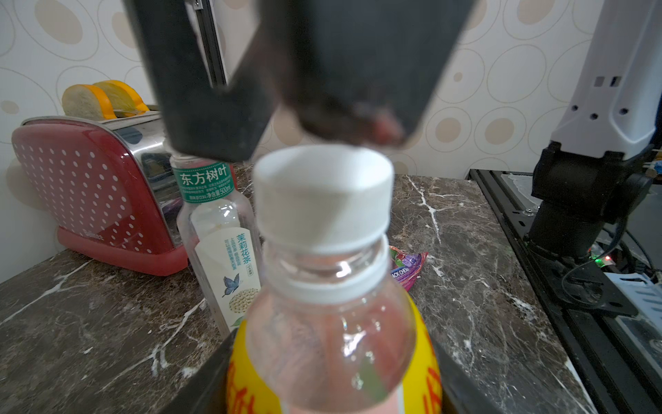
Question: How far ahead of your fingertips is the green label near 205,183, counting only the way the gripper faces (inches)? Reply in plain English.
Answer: Only counting the approach direction, the green label near 205,183 is forward of the fingertip plane by 4.1 in.

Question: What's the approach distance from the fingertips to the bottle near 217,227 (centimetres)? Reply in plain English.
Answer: Along the gripper's pointing direction, the bottle near 217,227 lies ahead of the fingertips by 9.8 cm.

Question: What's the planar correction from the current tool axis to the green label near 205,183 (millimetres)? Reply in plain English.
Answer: The in-plane displacement from the gripper axis to the green label near 205,183 amounts to 95 mm left and 22 mm up.

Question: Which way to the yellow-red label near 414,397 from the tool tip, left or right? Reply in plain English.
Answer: The yellow-red label near 414,397 lies to the gripper's right.

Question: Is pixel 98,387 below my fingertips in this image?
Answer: Yep.

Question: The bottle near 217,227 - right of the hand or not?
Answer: Nope

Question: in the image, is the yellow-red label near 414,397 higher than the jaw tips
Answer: Nope.

